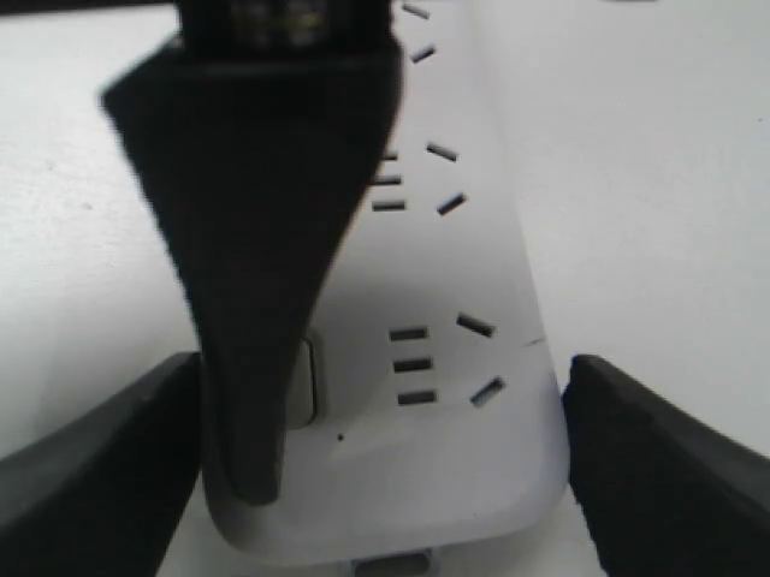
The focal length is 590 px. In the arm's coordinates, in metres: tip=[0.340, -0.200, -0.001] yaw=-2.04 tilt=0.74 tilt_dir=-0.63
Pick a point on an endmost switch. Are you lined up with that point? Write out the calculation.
Endmost switch: at (304, 382)
Going straight down, the gripper lands at: (391, 419)
Error right in the image ≈ -0.018 m
Error up in the image ≈ 0.005 m
Image right, in the arm's axes = (cos(yaw), sin(yaw)) = (cos(-2.04), sin(-2.04)) = (-0.452, -0.892)
Image up, in the arm's axes = (-sin(yaw), cos(yaw)) = (0.892, -0.452)
Move = error right × image right + error up × image up = -0.018 × (-0.452, -0.892) + 0.005 × (0.892, -0.452) = (0.013, 0.014) m
Target = tip + move = (0.340, -0.200) + (0.013, 0.014) = (0.353, -0.186) m
Distance to move = √(0.013² + 0.014²) = 0.019 m
Lined up (within 0.02 m)? 0.019 < 0.02, so yes
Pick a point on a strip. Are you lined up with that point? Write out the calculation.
Strip: at (483, 457)
Going straight down, the gripper lands at: (391, 419)
Error right in the image ≈ 0.015 m
Error up in the image ≈ -0.007 m
Image right, in the arm's axes = (cos(yaw), sin(yaw)) = (cos(-2.04), sin(-2.04)) = (-0.452, -0.892)
Image up, in the arm's axes = (-sin(yaw), cos(yaw)) = (0.892, -0.452)
Move = error right × image right + error up × image up = 0.015 × (-0.452, -0.892) + (-0.007) × (0.892, -0.452) = (-0.013, -0.010) m
Target = tip + move = (0.340, -0.200) + (-0.013, -0.010) = (0.327, -0.210) m
Distance to move = √((-0.013)² + (-0.010)²) = 0.016 m
Lined up (within 0.02 m)? 0.016 < 0.02, so yes
